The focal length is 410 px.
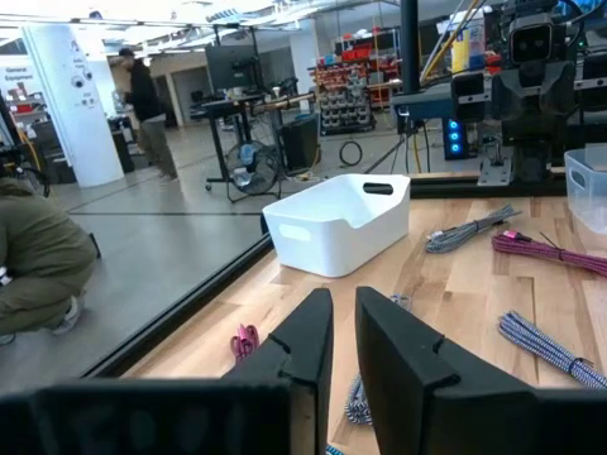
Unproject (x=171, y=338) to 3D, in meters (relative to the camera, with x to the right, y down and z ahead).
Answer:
(-0.130, 0.109, 0.401)

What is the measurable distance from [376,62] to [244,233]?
2.51 metres

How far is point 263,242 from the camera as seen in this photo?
1.737 feet

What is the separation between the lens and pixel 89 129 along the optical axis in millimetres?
4049

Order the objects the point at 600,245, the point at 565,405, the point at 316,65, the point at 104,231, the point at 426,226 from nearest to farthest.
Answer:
the point at 565,405 → the point at 600,245 → the point at 426,226 → the point at 104,231 → the point at 316,65

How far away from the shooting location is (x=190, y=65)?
455.5 cm

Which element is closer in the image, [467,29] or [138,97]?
[467,29]

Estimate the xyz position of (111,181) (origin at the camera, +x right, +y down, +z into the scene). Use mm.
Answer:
(-2035, -489, 4339)

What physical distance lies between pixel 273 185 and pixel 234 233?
2.878 feet

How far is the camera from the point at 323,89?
423.2cm

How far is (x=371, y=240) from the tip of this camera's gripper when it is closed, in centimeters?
33.4

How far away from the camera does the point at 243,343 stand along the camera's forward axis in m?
0.35

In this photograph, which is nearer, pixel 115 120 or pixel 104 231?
pixel 104 231

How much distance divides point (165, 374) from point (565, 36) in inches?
20.33

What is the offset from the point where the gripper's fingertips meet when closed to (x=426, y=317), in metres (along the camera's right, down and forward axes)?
(0.092, 0.055, 0.229)

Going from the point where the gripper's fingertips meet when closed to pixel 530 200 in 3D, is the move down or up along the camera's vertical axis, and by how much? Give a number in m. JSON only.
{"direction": "up", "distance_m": 0.052}

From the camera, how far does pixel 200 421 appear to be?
35 mm

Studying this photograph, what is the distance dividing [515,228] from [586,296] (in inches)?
4.91

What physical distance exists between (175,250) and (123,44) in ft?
9.43

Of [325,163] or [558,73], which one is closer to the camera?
[558,73]

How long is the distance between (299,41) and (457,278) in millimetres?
4341

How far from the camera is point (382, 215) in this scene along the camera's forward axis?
43.9cm

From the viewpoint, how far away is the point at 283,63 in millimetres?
4350

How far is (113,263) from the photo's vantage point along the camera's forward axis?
2.62 metres

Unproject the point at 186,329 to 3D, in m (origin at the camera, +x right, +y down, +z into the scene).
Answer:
(-0.117, 0.102, 0.408)

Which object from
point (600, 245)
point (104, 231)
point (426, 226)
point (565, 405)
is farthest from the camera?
point (104, 231)

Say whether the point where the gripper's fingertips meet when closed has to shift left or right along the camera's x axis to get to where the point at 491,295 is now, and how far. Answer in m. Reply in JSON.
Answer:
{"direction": "right", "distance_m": 0.148}
